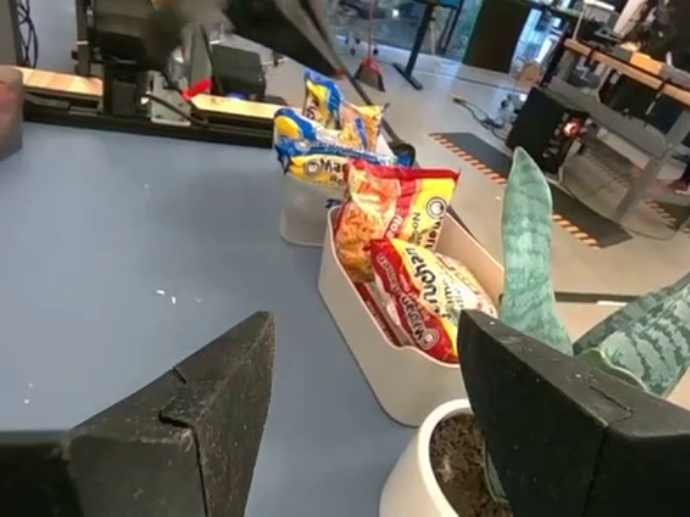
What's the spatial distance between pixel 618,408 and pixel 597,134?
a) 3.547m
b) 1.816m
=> a
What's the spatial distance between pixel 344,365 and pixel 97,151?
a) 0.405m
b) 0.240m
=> a
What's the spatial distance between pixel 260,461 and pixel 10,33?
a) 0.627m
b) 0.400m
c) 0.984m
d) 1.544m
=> d
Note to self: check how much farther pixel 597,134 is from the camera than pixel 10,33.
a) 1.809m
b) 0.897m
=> a
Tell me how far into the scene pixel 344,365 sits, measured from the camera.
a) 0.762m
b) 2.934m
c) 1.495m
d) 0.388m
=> d
